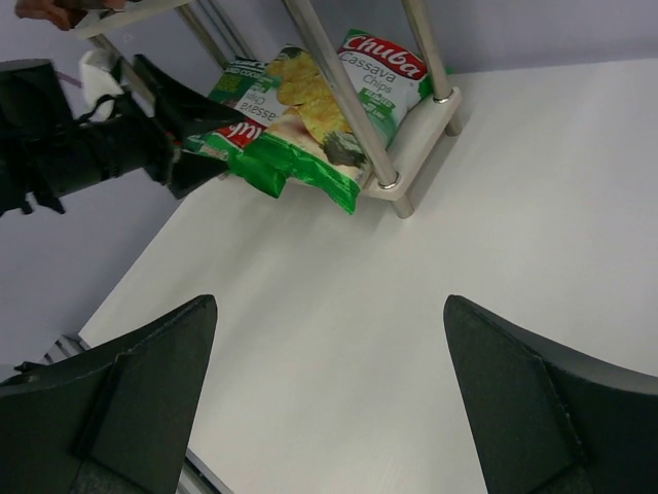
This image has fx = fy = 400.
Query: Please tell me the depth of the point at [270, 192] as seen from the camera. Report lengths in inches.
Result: 23.5 in from the camera.
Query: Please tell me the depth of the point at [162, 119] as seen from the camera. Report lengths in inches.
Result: 16.4 in from the camera.
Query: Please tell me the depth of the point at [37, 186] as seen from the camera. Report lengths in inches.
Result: 14.7 in from the camera.
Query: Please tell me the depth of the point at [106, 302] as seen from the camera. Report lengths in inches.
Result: 31.3 in from the camera.
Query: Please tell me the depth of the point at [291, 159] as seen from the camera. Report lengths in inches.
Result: 20.4 in from the camera.
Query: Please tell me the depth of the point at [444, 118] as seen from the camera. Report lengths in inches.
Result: 21.4 in from the camera.
